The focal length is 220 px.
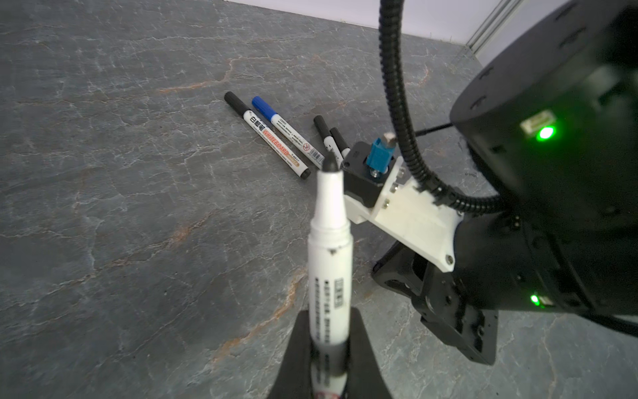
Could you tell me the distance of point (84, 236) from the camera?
183 millimetres

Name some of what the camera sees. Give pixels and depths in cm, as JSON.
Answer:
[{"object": "blue-capped pen", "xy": [288, 133], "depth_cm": 27.7}, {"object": "black-capped pen", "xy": [268, 137], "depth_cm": 26.5}, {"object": "uncapped pen", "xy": [329, 241], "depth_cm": 6.2}]

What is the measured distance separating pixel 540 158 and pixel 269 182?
22.3 cm

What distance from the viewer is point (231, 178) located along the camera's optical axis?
0.796ft

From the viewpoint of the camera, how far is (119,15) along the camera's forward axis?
289 mm

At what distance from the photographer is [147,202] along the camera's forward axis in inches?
8.18

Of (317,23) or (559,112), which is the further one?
(317,23)

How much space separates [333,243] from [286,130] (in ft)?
0.778

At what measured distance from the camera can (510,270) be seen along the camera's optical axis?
0.121 m

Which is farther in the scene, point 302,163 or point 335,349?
point 302,163

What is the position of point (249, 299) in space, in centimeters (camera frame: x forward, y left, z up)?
(20.1, 6.6, -8.6)

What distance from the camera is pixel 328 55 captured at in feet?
1.274

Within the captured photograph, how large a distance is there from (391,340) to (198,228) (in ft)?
0.701

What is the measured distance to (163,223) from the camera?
205 millimetres

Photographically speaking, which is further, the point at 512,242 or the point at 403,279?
the point at 403,279

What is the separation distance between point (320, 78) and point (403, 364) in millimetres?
364

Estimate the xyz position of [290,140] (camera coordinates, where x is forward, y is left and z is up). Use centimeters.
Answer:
(28.0, 4.1, 6.4)

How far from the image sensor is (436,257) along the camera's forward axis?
0.142 m
